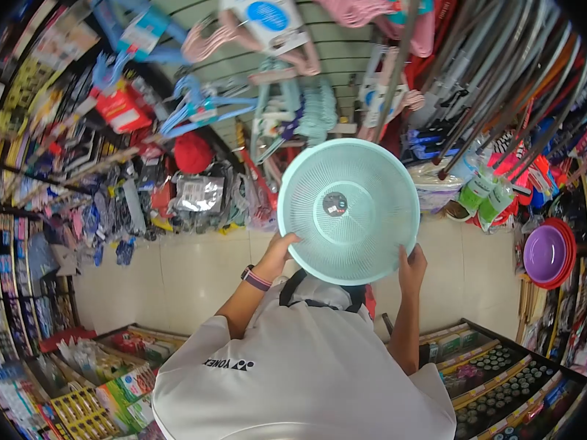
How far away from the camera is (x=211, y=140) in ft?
2.841

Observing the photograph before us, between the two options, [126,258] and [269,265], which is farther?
[126,258]

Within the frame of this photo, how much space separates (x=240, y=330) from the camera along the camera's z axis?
0.428 m

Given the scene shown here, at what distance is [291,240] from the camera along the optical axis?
45.0 centimetres

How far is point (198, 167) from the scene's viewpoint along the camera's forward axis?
882 mm

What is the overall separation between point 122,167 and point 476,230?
2.622 meters

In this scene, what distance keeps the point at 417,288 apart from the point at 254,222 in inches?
41.45

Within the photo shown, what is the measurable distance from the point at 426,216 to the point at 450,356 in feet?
3.357

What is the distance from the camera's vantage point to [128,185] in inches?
45.79

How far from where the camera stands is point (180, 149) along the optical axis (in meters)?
0.761

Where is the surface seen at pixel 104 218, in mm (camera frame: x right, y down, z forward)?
(-1416, -19, 1255)

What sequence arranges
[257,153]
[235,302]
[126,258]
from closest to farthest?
[235,302]
[257,153]
[126,258]

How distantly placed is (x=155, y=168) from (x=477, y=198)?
166.2cm

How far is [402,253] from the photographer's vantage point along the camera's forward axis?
44.3cm

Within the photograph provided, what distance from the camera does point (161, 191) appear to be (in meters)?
1.042

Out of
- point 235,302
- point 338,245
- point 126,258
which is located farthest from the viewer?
point 126,258

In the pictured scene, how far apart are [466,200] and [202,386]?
126.6 cm

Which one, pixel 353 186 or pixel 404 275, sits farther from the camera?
pixel 353 186

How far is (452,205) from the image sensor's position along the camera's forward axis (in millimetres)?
1061

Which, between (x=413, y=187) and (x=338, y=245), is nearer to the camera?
(x=413, y=187)

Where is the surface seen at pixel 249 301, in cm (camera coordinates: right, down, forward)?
(-9.1, 16.9, 44.2)

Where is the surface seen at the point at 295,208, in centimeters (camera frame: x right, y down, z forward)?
(0.4, -2.8, 54.2)

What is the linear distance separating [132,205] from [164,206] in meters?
0.359
